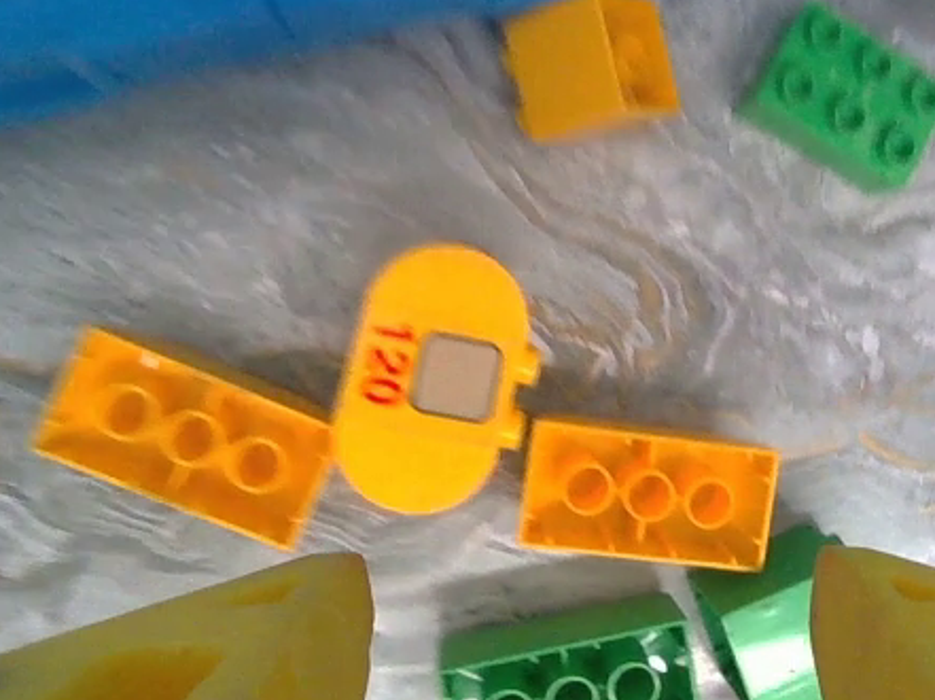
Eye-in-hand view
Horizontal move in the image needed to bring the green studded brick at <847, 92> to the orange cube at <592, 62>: left.
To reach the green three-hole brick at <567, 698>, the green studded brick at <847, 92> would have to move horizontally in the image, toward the left.
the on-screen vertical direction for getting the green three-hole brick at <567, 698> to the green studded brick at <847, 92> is up
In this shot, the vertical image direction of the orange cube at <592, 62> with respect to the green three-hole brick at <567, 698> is up.
